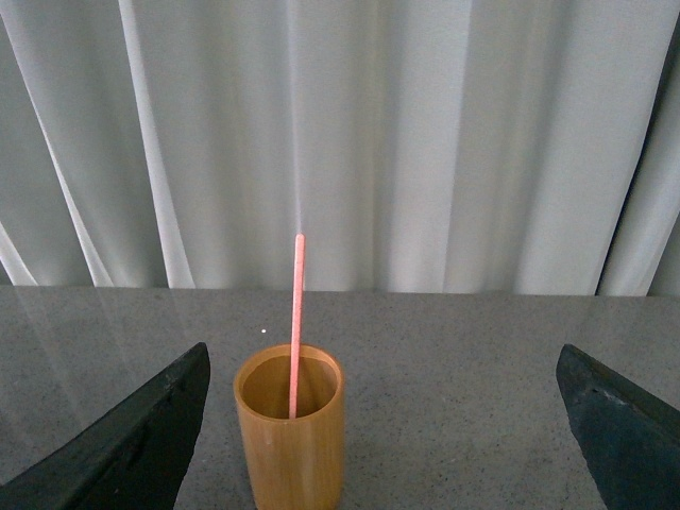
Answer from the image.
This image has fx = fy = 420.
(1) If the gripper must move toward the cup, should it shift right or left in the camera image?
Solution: left
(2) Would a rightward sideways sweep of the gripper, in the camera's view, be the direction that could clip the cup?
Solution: no
